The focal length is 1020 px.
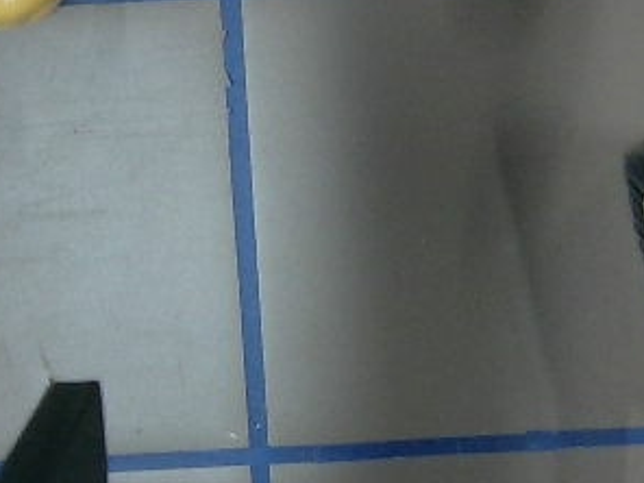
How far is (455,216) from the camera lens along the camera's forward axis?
49.7 cm

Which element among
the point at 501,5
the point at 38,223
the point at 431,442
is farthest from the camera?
the point at 431,442

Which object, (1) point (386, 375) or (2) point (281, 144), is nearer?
(2) point (281, 144)

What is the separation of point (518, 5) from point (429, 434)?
0.221m

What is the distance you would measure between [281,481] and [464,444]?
3.79 inches

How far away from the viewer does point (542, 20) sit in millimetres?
468

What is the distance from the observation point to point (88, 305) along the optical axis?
1.679ft

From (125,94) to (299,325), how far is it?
14.2 cm

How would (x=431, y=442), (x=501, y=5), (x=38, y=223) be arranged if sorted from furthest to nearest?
(x=431, y=442) > (x=38, y=223) > (x=501, y=5)

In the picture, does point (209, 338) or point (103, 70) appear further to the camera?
point (209, 338)

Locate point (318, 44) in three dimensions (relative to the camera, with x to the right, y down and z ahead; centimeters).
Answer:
(-0.2, -9.3, 47.3)

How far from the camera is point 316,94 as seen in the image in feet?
1.573

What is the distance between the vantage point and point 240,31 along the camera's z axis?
0.471 meters

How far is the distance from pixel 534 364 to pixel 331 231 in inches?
4.86

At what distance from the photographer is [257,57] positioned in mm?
475

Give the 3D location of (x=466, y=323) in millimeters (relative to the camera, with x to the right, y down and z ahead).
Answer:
(72, 40, 513)

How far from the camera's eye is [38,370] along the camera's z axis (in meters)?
0.522

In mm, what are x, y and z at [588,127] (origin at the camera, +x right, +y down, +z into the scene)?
(128, -55, 483)

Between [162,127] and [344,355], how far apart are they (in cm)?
14.6

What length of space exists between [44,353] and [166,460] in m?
0.083

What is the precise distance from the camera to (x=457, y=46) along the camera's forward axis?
473 mm

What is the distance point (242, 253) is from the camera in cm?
50.3

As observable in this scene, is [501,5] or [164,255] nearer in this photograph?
[501,5]
